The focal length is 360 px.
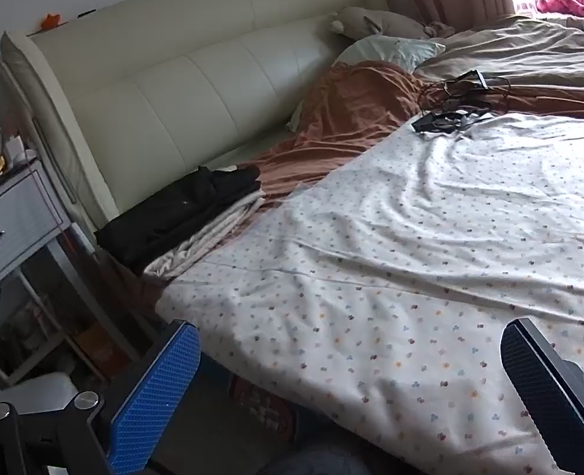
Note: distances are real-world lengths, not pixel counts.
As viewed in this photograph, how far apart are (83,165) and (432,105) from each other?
3.364 feet

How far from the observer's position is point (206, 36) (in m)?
1.114

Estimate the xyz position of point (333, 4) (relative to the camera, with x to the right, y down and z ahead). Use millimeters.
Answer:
(159, -1095, 1458)

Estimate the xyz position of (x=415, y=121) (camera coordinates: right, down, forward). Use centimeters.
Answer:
(34.8, -33.3, 95.8)

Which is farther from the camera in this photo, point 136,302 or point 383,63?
point 383,63

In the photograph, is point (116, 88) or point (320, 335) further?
point (116, 88)

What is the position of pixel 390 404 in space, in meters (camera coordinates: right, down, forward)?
(0.083, 0.152, 0.295)

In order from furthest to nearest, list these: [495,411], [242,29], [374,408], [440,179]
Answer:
[242,29] > [440,179] > [374,408] > [495,411]

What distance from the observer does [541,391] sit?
6.9 centimetres

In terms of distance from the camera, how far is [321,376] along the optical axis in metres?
0.350

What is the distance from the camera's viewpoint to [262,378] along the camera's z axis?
39.3 centimetres

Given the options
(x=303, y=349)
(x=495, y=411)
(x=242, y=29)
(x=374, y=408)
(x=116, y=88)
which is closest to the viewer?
(x=495, y=411)

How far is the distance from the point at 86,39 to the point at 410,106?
102.5cm

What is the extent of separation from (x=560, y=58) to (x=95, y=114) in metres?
1.544

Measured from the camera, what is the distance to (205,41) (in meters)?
1.119

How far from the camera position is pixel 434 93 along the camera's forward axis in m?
1.030

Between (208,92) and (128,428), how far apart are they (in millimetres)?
1177

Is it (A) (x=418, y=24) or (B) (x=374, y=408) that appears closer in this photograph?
(B) (x=374, y=408)

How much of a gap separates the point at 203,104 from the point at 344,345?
961mm

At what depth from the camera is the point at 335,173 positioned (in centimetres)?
80.4

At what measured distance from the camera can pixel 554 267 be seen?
34.2 cm

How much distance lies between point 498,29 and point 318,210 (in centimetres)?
130.4

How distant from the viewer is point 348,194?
69.1 cm
